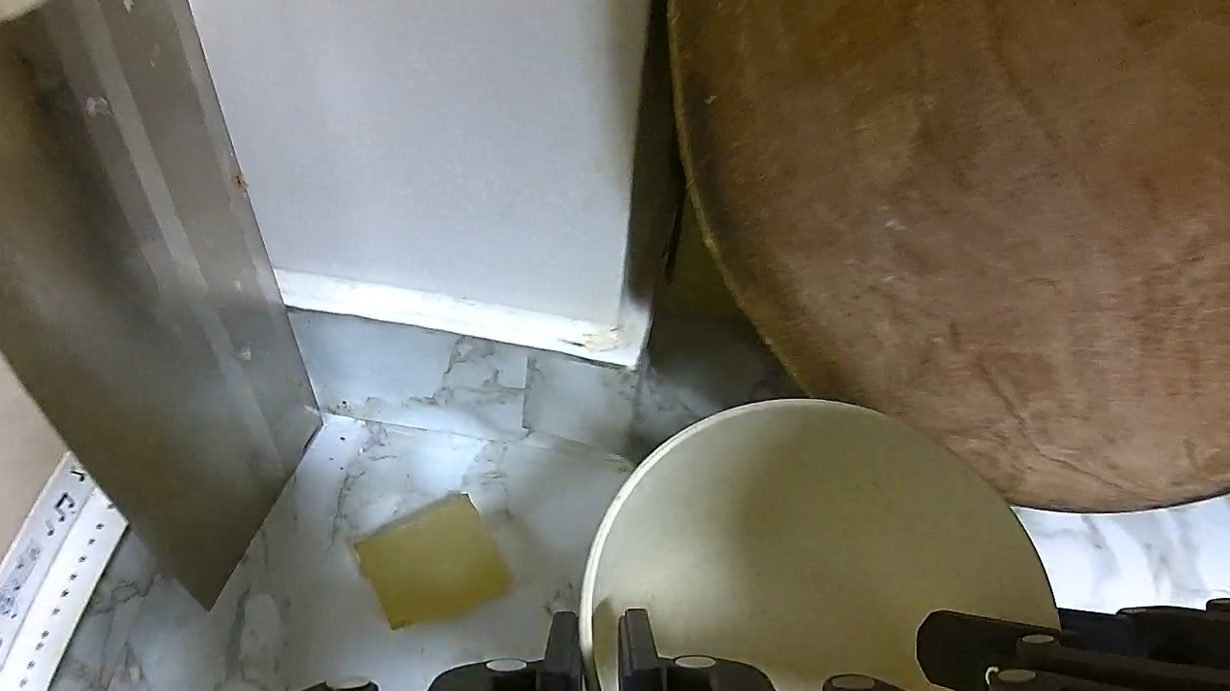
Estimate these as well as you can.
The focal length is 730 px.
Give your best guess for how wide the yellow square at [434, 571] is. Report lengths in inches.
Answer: approx. 1.9 inches
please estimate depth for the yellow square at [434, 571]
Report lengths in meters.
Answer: approx. 0.243 meters
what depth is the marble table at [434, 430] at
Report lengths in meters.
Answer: approx. 0.285 meters
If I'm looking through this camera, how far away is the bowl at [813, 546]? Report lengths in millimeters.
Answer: approx. 193 millimeters
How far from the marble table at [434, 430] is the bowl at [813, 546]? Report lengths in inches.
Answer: approx. 6.2 inches
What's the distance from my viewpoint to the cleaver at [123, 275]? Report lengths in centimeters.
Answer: approx. 16.3 centimeters
